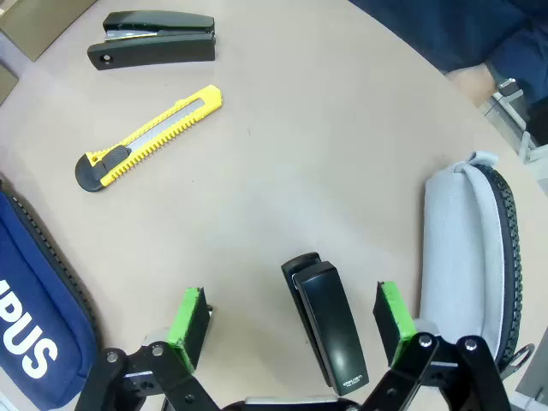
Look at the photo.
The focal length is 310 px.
Of pixel (68, 235) and pixel (50, 333), the camera is closer to pixel (50, 333).
Looking through the camera, pixel (288, 372) is about twenty-four centimetres away.
Of pixel (495, 229) and pixel (80, 217), the one in front from the camera's view is pixel (495, 229).
